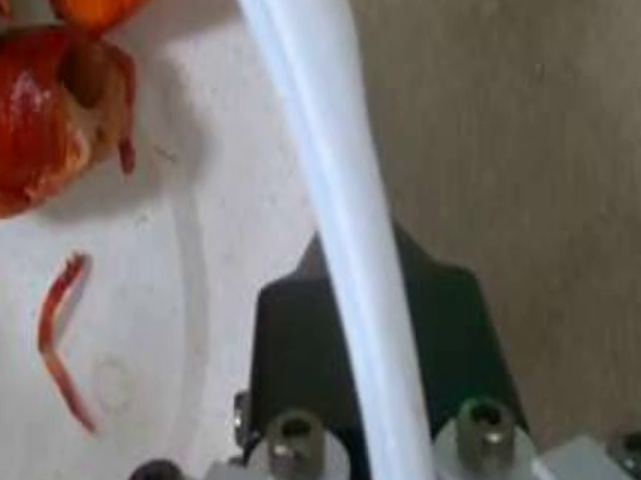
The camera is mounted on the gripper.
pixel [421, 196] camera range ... 0.795 meters
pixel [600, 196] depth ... 0.725 meters
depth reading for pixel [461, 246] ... 0.791 meters
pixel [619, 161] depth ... 0.710 meters
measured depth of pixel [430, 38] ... 0.752 meters
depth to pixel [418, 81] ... 0.769 meters
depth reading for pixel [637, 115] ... 0.693 meters
